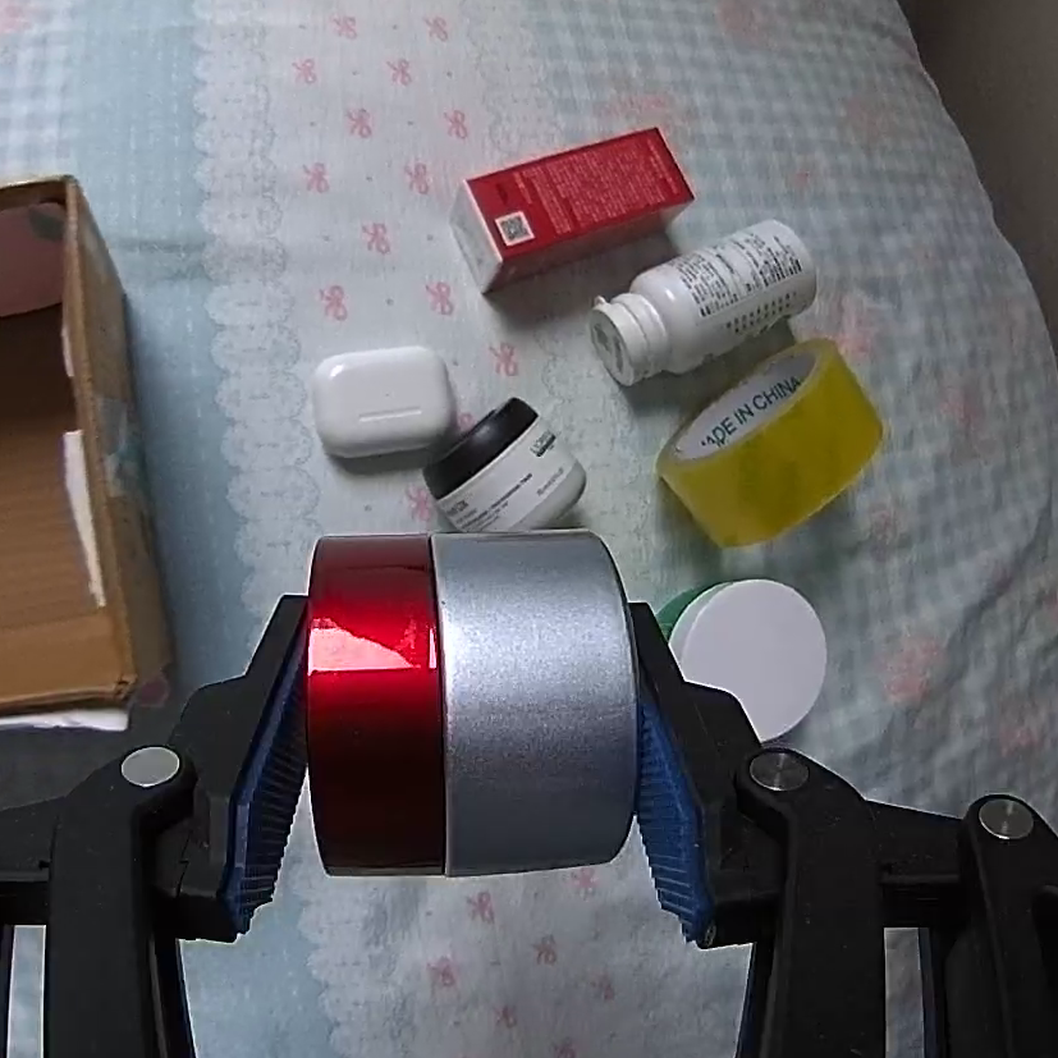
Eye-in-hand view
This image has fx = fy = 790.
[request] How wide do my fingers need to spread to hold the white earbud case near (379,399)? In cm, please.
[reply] 6.0 cm
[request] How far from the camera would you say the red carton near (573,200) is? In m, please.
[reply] 0.335 m
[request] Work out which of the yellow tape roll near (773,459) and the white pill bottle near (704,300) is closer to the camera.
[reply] the yellow tape roll
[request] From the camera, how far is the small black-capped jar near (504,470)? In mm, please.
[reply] 294 mm
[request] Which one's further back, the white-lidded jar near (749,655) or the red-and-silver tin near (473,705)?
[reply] the white-lidded jar
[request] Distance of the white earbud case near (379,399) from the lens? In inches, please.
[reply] 12.7 in
